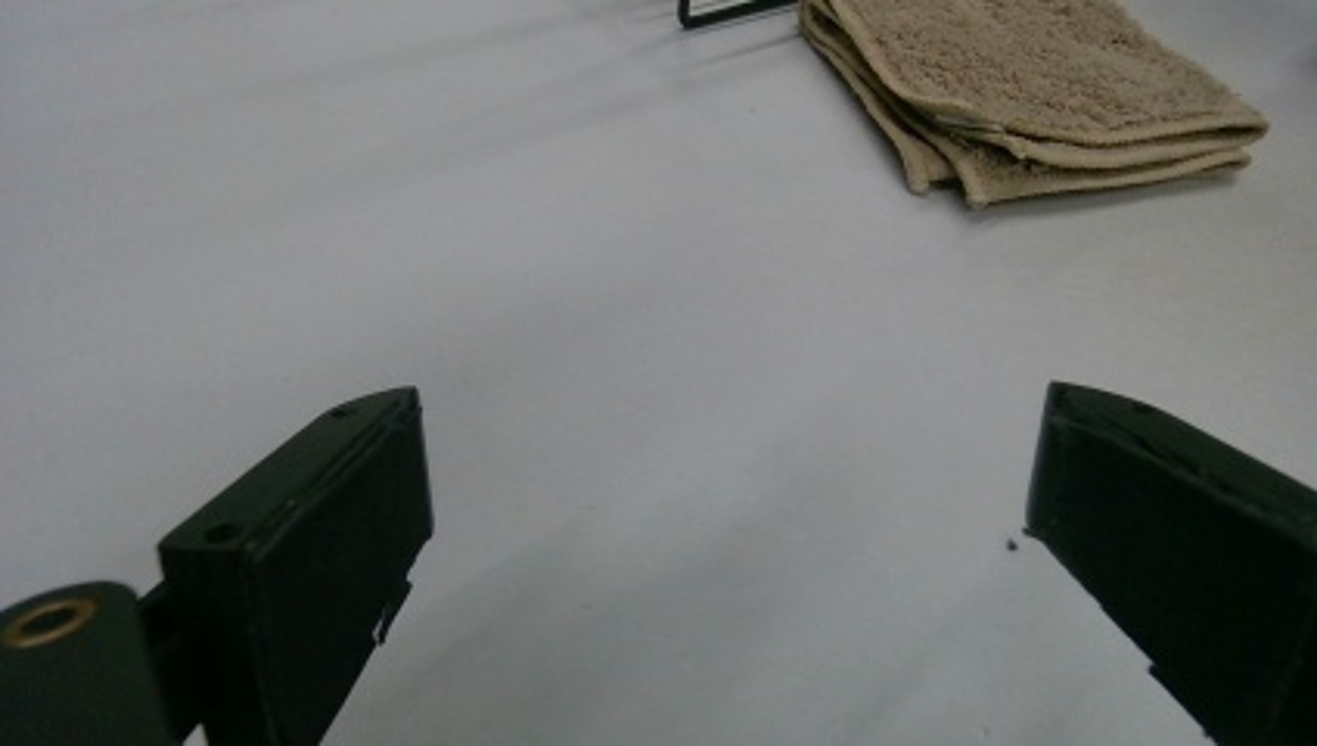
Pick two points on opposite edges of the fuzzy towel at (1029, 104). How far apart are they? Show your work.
Real size ≈ 13.3 cm
Edge pixels: (865, 104), (1244, 104)
Size in pixels = 1244 − 865 = 379 px
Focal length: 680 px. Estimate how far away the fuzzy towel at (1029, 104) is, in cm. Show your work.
Distance from the camera = focal length × real size / size in pixels = 680 × 13.3 / 379 = 23.9 cm
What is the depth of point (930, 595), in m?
0.13
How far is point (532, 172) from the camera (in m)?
0.20
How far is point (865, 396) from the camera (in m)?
0.16
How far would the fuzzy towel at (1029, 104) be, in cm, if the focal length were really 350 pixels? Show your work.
Distance from the camera = focal length × real size / size in pixels = 350 × 13.3 / 379 = 12.3 cm
